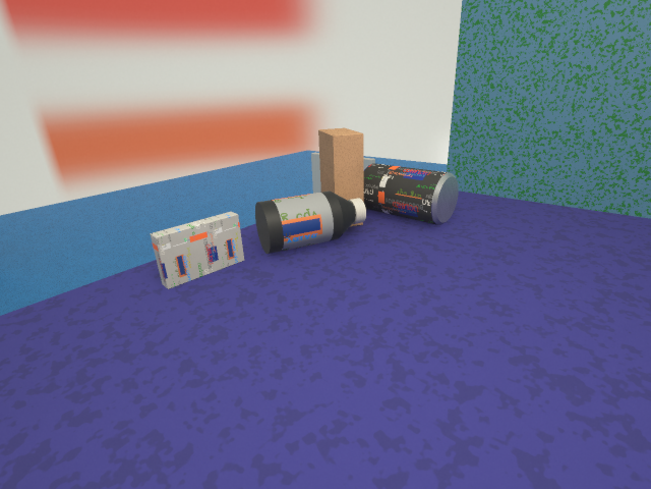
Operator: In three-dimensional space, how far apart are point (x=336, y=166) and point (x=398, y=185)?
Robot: ~8.6 centimeters
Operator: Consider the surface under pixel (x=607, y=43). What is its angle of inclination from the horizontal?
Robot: ~90 degrees
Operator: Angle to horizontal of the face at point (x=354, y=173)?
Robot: ~90 degrees
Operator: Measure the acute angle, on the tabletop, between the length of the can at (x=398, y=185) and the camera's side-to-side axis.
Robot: ~43 degrees
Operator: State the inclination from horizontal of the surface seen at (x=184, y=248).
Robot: ~90 degrees
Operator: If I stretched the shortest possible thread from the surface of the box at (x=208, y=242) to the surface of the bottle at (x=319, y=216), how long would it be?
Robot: ~2.6 centimeters
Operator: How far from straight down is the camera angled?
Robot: ~67 degrees
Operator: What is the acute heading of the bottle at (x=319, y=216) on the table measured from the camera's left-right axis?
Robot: ~24 degrees
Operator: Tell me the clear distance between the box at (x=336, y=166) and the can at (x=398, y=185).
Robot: ~0.8 centimeters
